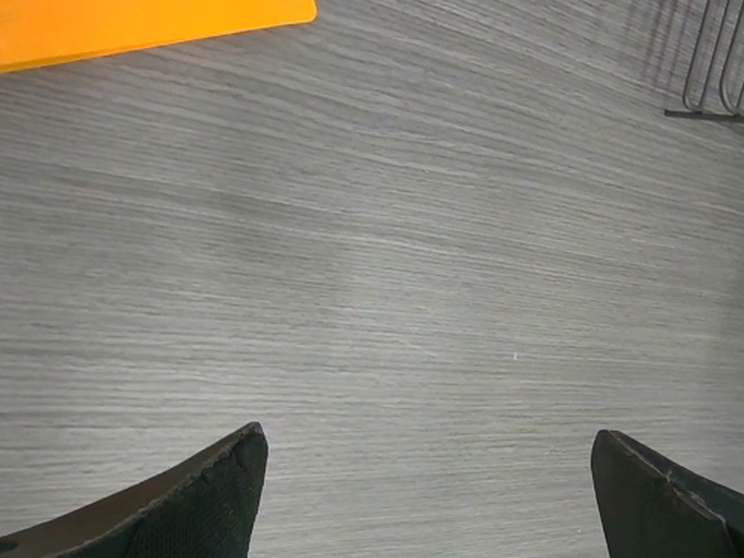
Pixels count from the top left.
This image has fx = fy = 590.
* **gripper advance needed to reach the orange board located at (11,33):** 11.9 cm
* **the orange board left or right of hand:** Left
